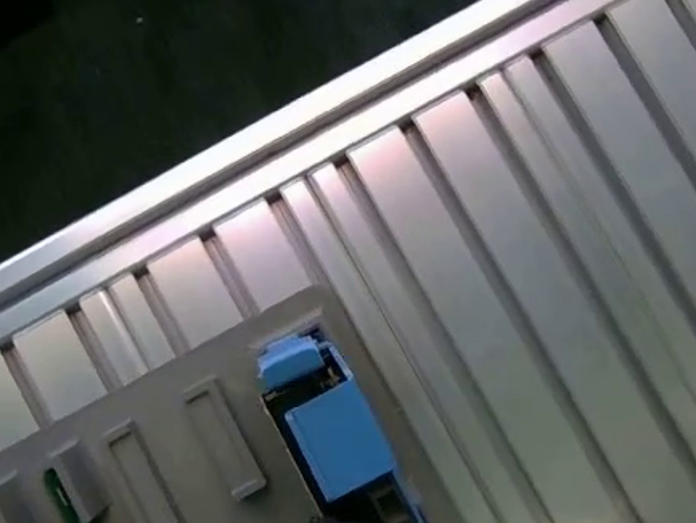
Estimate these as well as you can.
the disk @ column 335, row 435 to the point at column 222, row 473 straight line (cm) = 16.3
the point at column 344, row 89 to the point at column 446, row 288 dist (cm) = 11.7
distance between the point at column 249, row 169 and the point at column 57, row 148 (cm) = 94.4
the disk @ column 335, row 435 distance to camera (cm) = 16.6
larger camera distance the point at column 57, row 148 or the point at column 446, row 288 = point at column 57, row 148
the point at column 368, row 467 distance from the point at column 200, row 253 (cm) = 18.8
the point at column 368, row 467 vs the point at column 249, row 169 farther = point at column 249, row 169
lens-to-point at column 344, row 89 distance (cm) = 33.8
